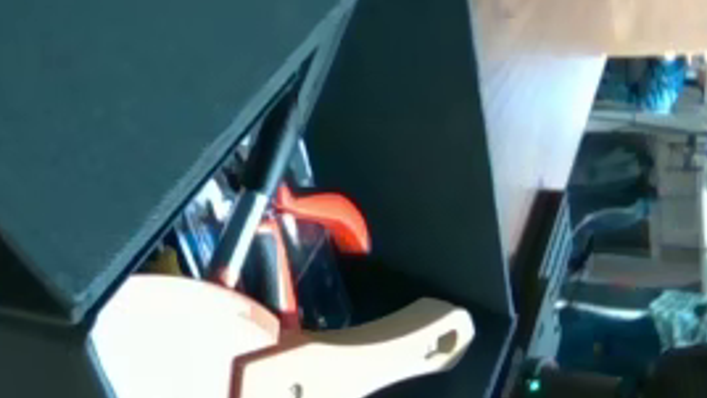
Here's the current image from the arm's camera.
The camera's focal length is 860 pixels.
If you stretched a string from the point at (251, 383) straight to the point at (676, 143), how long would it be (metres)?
I'd say 2.517 metres.
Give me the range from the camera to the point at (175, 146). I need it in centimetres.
Depth: 14.5 centimetres.
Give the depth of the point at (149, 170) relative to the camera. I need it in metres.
Maybe 0.139 metres.
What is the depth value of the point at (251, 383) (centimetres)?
Somewhere near 25.3 centimetres.
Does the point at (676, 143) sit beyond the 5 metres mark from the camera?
No.
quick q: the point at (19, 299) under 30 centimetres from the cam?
Yes.
